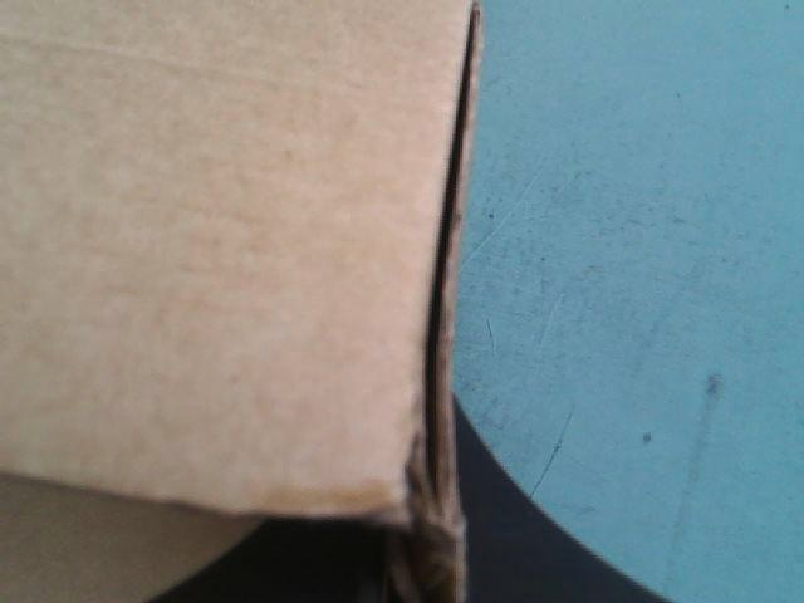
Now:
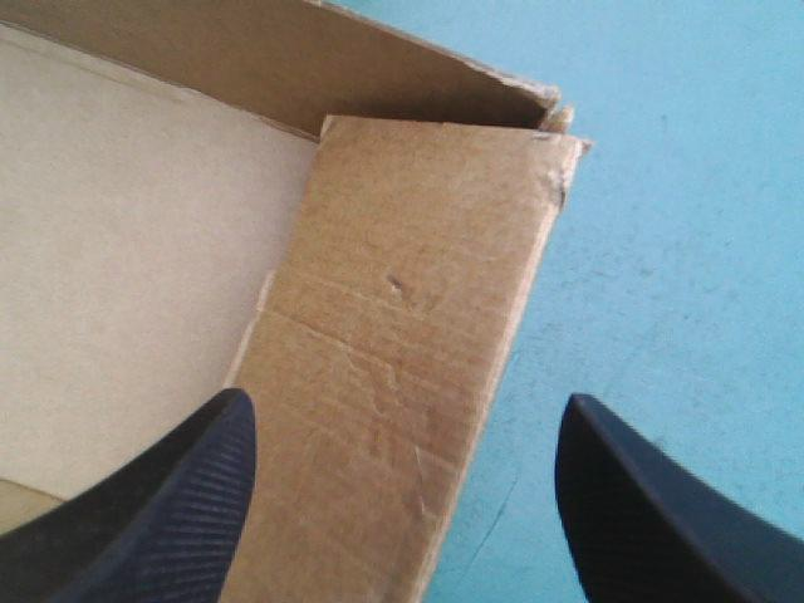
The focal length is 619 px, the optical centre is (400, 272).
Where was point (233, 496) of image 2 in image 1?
on the gripper
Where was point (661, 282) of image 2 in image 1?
[695, 229]
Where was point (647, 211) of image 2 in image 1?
[674, 169]
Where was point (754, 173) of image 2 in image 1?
[768, 138]
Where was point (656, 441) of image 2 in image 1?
[711, 378]
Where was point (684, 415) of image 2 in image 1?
[736, 352]
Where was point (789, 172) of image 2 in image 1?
[801, 137]
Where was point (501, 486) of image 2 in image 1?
[556, 421]
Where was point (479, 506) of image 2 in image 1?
[534, 441]
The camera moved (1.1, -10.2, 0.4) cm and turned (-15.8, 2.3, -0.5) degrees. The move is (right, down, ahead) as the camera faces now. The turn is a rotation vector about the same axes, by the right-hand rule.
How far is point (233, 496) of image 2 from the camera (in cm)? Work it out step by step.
In image 1: it moves with the camera, so can't triangulate
Depth ≈ 10.8 cm
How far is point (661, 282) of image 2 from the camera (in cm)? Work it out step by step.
In image 1: (695, 229)
Lens distortion: small
Corrected for the turn = (695, 229) rotated by (15.8, -2.3, 0.5) degrees = (682, 55)
Shift in y = 55 - 282 = -227 px
Pixels from centre = 55 - 272 = -217 px
Depth = (focal length * move down - pixels from centre * move ahead) / shift = (619 * (-10.2) - (-217) * 0.4) / (-227) = (-6313.8 - (-86.8)) / (-227) = -6227 / (-227) = 27.4 cm
